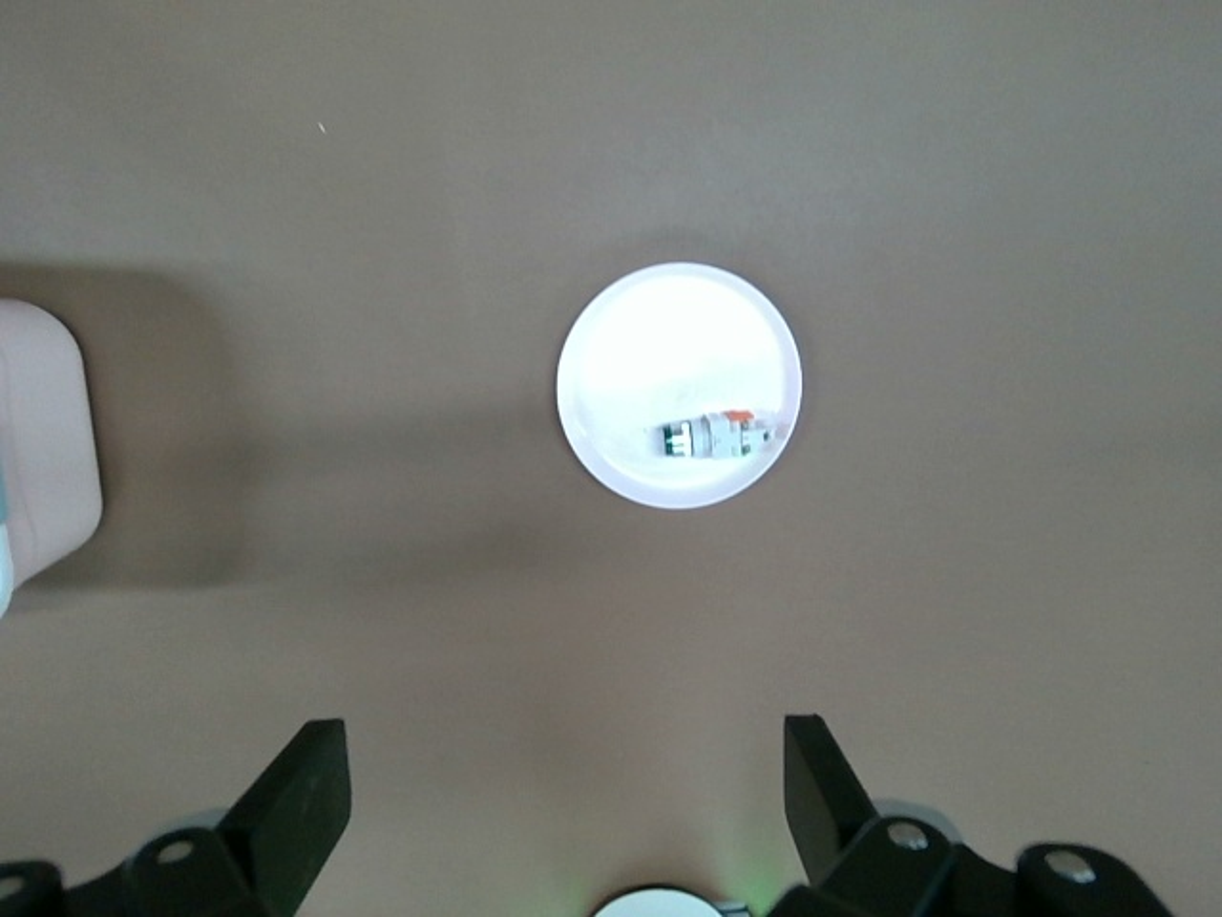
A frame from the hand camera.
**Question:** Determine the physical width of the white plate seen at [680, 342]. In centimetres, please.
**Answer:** 18.4

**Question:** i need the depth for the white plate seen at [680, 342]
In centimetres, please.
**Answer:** 56.2

